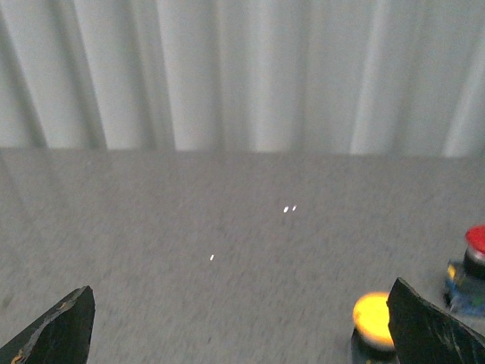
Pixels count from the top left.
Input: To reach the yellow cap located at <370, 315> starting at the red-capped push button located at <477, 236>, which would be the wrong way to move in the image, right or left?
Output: Right.
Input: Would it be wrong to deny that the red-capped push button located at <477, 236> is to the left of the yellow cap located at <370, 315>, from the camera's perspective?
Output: No.
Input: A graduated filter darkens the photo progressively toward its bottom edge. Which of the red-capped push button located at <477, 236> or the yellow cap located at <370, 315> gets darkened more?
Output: The yellow cap.
